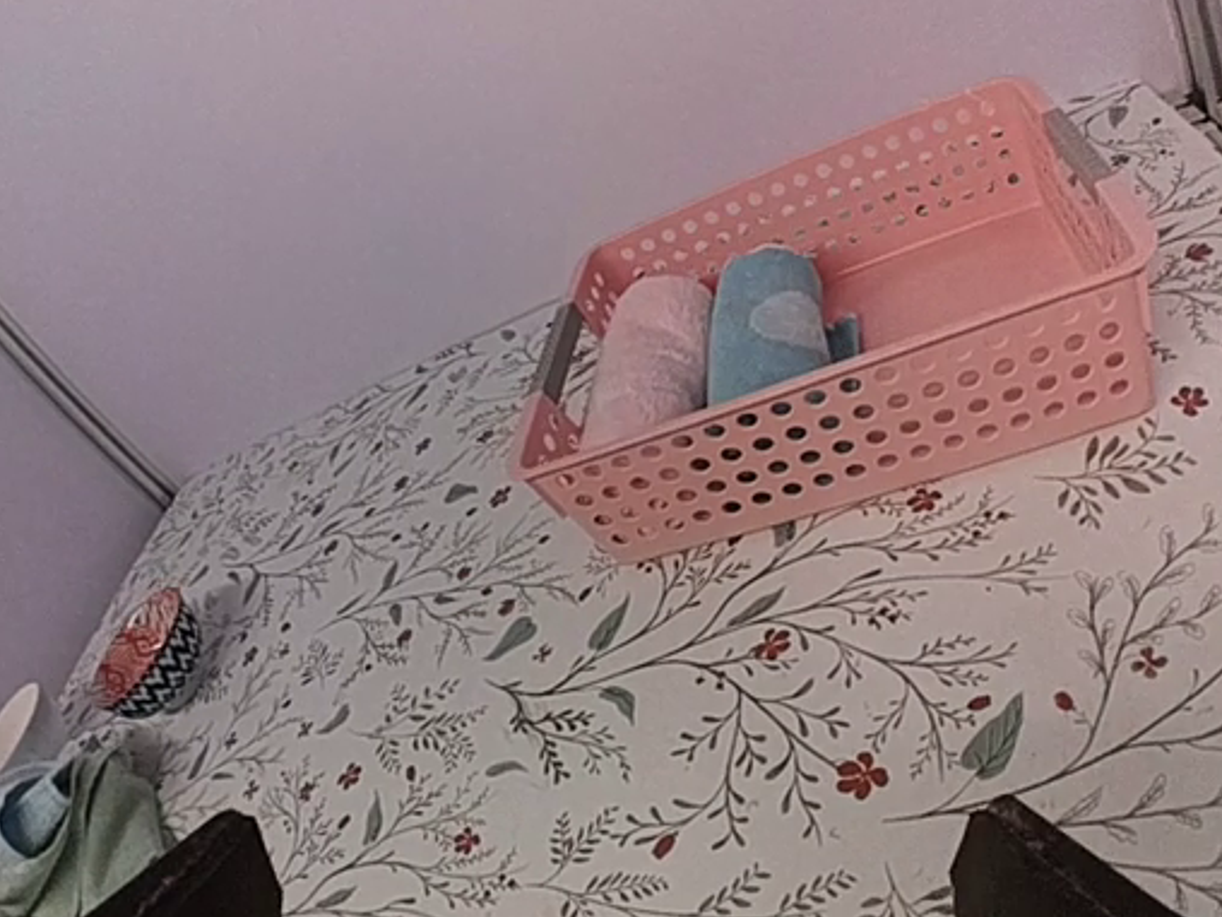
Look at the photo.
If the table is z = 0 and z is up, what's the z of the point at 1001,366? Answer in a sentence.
It's 5.2 cm up.
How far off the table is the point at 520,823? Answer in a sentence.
It's 0.0 cm up.
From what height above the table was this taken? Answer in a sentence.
The camera is at 26.7 cm.
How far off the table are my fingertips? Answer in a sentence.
I'd estimate 18.2 cm.
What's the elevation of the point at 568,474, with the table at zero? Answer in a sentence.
Its height is 7.1 cm.
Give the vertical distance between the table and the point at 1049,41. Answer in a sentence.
Its height is 4.7 cm.
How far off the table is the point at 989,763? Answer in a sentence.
Its height is 0.0 cm.
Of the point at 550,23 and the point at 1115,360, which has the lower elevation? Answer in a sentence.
It's the point at 1115,360.
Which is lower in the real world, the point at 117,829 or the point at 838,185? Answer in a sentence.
It's the point at 117,829.
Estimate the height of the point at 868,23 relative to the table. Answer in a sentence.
It's 10.4 cm up.
